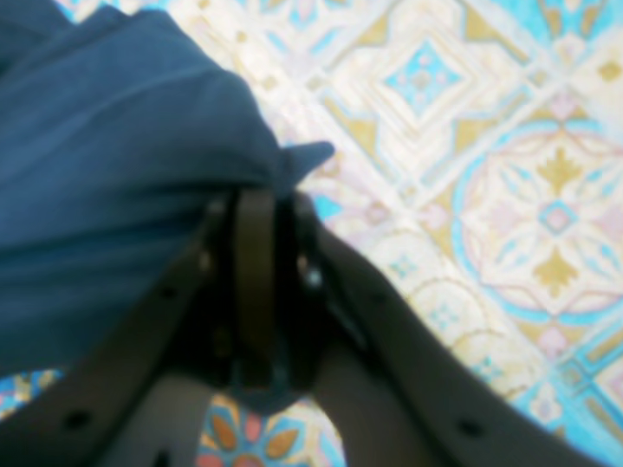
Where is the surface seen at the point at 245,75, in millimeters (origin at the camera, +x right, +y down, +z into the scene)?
(-36, -85, 257)

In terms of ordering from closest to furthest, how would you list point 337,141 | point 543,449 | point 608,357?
point 543,449 < point 608,357 < point 337,141

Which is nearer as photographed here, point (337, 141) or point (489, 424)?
point (489, 424)

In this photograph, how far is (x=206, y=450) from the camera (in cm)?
23.2

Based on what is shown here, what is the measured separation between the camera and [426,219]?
0.227m

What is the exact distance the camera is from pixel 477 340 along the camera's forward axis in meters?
0.216

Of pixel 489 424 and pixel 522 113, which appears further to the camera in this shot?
pixel 522 113

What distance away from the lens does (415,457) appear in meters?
0.061

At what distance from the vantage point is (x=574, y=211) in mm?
217

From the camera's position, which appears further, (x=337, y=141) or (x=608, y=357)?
(x=337, y=141)

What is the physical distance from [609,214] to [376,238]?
0.098 meters

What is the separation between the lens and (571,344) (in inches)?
8.22

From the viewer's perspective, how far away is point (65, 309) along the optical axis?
20.9 centimetres

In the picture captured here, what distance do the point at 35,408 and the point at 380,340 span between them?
49 millimetres

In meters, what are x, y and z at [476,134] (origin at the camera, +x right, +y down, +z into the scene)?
(0.076, -0.045, 0.229)

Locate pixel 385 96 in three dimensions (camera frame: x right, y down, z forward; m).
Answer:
(0.035, -0.067, 0.240)

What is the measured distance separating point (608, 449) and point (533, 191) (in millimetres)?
111

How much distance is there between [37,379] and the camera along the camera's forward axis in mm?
229

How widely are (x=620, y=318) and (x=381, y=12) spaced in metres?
0.178

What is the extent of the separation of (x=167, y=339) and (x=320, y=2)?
0.752ft

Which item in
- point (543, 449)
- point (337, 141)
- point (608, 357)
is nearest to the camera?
point (543, 449)

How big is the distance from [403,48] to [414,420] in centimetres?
21.7

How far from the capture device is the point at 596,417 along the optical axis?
0.203m
